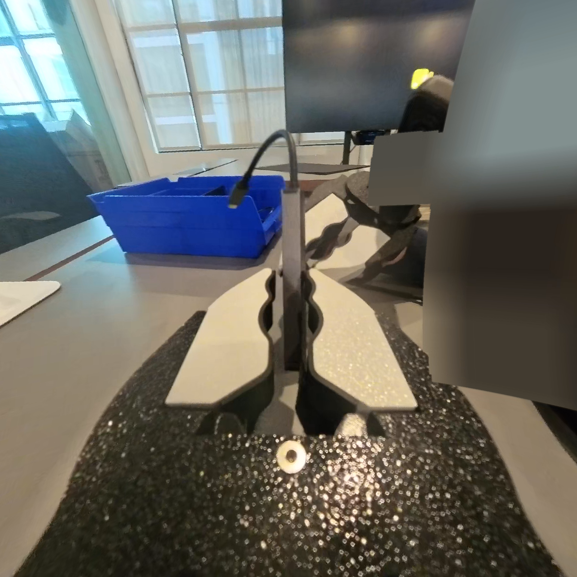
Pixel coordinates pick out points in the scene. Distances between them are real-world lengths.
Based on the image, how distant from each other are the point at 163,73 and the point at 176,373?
4776 millimetres

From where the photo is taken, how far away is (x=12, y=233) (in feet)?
2.451

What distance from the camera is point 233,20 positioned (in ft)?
10.080

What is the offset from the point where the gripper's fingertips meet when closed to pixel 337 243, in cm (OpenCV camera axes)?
(5.0, -3.7, 10.5)

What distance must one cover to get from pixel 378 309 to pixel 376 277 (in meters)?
0.076

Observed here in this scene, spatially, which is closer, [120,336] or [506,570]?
[506,570]

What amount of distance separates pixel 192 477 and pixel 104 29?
5023mm

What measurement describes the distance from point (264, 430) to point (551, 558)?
0.149 meters

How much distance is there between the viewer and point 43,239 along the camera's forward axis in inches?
21.21

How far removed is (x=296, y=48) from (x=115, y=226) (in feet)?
8.645

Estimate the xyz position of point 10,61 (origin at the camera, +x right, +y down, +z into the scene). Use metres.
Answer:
(-3.714, -3.043, 3.240)

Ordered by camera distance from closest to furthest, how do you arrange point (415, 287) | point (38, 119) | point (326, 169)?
point (415, 287) < point (326, 169) < point (38, 119)

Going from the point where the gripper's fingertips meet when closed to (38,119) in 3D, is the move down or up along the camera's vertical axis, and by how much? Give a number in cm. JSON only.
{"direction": "up", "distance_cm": 71.0}

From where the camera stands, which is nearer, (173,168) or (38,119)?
(38,119)

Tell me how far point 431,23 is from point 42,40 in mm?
4619

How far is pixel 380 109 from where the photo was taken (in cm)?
232.9

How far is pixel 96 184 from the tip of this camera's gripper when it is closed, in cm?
446.9

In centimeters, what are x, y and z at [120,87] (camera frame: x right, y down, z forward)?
(-230.9, -276.7, 332.5)

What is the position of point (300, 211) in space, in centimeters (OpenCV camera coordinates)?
(0.6, -3.9, 12.1)

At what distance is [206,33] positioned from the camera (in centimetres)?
314.2

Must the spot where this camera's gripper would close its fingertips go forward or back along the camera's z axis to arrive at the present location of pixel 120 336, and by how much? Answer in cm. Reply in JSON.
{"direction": "forward", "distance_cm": 11.0}

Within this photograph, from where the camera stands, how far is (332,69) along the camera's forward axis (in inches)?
85.79

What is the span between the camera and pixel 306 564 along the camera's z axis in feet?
0.123

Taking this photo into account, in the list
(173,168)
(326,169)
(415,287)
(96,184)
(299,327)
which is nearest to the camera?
(299,327)

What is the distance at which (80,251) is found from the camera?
0.464 metres

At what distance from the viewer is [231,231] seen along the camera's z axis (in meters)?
0.381

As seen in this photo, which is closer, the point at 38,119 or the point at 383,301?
the point at 383,301
